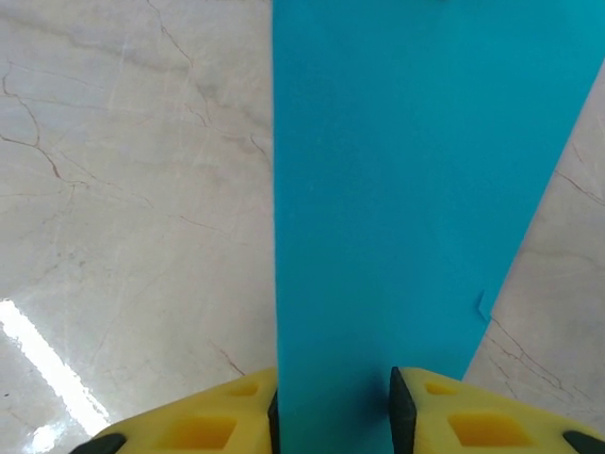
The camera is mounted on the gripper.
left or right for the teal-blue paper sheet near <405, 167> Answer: Right.
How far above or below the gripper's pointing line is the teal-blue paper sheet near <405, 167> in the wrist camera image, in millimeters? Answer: 36 millimeters up.
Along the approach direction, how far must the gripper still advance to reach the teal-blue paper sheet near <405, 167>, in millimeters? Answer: 48 millimeters.
